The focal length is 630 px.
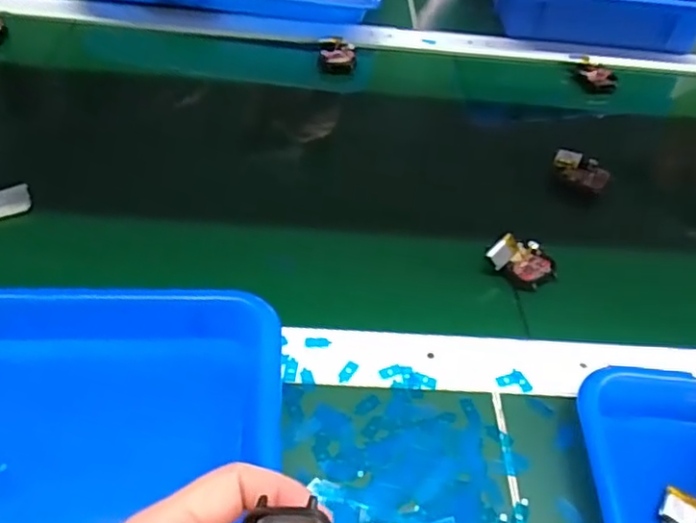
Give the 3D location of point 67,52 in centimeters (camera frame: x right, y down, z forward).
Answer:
(-29.2, -21.8, 65.7)

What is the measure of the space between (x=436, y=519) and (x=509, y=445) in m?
0.064

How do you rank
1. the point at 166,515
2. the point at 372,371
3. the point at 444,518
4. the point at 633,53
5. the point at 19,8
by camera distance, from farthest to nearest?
the point at 633,53 → the point at 19,8 → the point at 372,371 → the point at 444,518 → the point at 166,515

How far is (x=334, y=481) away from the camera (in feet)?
1.087

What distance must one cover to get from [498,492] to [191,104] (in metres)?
0.638

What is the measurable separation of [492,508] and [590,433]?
66mm

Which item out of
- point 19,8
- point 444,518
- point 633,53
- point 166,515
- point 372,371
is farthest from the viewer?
point 633,53

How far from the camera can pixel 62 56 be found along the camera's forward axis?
65.7 cm

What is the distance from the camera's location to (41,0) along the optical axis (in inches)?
26.62

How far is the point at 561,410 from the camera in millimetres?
378

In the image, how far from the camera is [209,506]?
23.3cm

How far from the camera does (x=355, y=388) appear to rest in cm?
37.6

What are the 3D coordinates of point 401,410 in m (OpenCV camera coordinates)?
(0.031, 0.086, 0.367)

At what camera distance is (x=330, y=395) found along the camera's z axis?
37.0cm

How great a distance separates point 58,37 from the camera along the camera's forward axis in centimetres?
64.8

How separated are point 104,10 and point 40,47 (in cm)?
7.6

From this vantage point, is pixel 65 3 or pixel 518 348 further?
pixel 65 3

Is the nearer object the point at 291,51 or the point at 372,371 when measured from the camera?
the point at 372,371

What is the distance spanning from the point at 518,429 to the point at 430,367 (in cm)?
6.2

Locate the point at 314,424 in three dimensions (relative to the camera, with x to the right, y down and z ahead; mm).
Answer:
(-19, 91, 354)

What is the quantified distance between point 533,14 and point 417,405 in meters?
0.539

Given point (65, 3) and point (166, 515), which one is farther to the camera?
point (65, 3)

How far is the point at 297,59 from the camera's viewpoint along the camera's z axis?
67.1 cm
